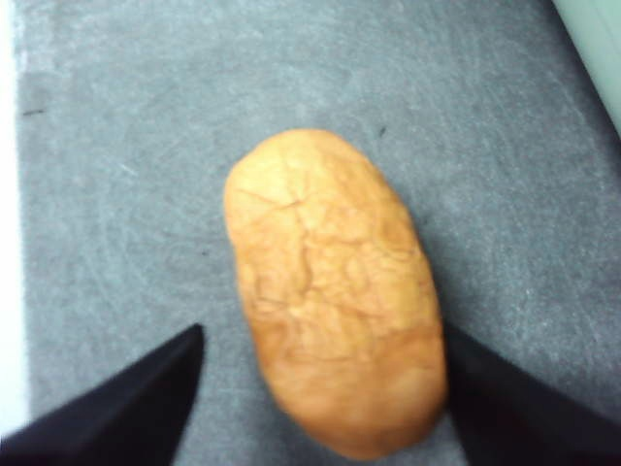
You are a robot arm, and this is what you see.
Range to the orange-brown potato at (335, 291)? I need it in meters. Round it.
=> The orange-brown potato at (335, 291) has a depth from the camera of 0.10 m.
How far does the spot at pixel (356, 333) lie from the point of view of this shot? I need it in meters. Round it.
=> The spot at pixel (356, 333) is at a depth of 0.10 m.
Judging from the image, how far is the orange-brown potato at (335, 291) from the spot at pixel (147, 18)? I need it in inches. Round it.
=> The spot at pixel (147, 18) lies at a distance from the orange-brown potato at (335, 291) of about 6 in.
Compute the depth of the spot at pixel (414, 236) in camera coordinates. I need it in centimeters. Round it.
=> In camera coordinates, the spot at pixel (414, 236) has a depth of 12 cm.
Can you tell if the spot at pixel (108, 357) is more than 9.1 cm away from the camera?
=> yes
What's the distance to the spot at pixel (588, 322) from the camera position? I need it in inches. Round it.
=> The estimated depth of the spot at pixel (588, 322) from the camera is 6 in.
